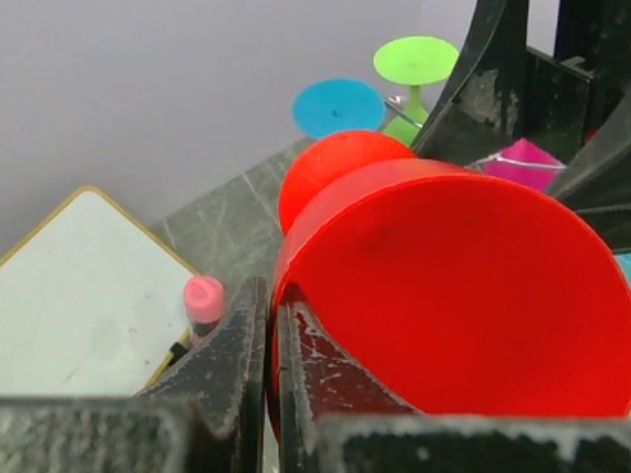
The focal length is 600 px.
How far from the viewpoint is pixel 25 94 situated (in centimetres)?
61.5

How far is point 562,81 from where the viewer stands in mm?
284

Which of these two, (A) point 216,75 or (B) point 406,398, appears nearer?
(B) point 406,398

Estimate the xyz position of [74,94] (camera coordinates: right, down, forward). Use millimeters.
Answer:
(-272, -161, 657)

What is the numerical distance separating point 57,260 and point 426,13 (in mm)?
708

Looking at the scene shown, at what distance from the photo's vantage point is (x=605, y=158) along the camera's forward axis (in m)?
0.228

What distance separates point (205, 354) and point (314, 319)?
0.027m

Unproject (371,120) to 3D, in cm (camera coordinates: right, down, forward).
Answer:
(4.4, -9.2, 47.7)

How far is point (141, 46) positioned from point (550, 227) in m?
0.643

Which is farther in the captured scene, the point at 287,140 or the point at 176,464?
the point at 287,140

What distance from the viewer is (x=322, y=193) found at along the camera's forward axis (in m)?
0.152

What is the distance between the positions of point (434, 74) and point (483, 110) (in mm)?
235

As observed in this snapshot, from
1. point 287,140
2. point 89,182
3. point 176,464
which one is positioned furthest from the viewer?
point 287,140

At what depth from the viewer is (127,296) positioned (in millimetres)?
682

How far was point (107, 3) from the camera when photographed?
625 millimetres

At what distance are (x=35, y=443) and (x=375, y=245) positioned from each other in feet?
0.455

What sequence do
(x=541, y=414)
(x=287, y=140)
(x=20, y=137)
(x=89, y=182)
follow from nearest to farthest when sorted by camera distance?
(x=541, y=414)
(x=20, y=137)
(x=89, y=182)
(x=287, y=140)

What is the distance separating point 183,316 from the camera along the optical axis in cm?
70.9

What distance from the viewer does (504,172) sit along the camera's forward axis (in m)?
0.561

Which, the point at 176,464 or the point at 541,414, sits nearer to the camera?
the point at 176,464

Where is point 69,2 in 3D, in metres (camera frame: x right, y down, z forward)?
(-0.253, -0.241, 0.594)

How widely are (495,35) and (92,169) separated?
1.907 feet

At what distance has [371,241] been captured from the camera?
16.6cm
